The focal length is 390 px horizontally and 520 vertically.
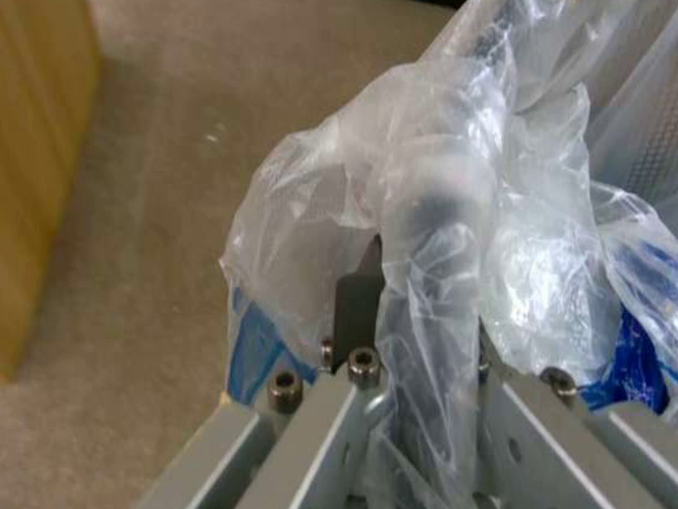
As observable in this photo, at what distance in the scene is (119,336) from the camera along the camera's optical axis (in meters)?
0.458

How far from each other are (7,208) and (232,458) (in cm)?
45.3

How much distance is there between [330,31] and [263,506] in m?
0.781

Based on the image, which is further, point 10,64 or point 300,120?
point 300,120

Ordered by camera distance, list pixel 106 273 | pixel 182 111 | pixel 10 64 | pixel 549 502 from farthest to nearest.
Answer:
pixel 182 111 > pixel 106 273 > pixel 10 64 > pixel 549 502

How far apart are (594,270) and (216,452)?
14.5 centimetres

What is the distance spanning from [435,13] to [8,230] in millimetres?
806

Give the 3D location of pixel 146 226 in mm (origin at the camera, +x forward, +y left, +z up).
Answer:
(522, 248, 27)

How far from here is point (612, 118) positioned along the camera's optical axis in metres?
0.176

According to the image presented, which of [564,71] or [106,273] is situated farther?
[106,273]

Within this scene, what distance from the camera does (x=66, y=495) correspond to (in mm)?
385

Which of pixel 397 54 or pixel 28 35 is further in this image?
pixel 397 54

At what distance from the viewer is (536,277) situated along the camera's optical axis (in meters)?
0.145

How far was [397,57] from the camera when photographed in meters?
0.773

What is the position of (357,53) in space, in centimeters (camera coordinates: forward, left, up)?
(75.0, -3.7, 28.4)

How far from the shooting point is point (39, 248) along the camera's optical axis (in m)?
0.461

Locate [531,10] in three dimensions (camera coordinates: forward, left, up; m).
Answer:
(0.129, -0.064, 0.061)

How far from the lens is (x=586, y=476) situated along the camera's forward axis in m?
0.065

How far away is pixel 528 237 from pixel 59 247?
0.534 meters

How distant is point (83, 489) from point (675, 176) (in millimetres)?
501

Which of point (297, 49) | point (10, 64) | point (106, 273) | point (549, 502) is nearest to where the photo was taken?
point (549, 502)

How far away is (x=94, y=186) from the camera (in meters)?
0.533

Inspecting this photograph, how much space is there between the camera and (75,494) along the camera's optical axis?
0.387 meters
